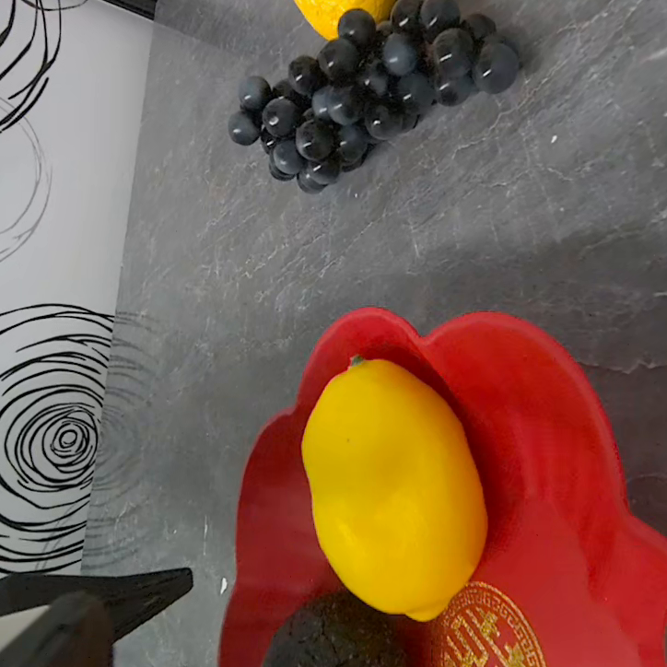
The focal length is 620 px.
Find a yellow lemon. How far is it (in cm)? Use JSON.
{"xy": [396, 489], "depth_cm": 20.1}
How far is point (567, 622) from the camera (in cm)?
20.8
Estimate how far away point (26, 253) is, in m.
0.743
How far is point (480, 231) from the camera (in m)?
0.272
